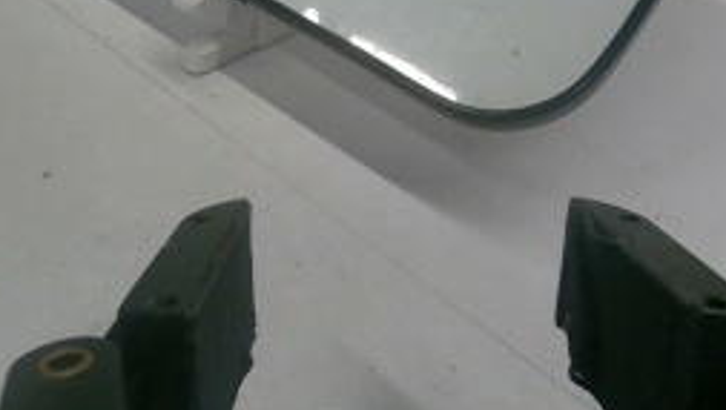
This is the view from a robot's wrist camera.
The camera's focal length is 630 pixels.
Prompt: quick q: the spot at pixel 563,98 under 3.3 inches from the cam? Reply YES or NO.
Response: NO.

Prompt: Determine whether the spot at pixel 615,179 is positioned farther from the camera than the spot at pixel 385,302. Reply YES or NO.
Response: YES.

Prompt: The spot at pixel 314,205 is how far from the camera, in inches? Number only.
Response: 6.9

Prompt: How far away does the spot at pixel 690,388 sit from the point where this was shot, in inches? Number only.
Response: 2.8

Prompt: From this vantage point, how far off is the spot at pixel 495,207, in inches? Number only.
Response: 7.2

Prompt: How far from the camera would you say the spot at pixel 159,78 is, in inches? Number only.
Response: 8.1

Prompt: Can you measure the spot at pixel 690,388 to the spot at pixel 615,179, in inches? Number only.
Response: 5.4

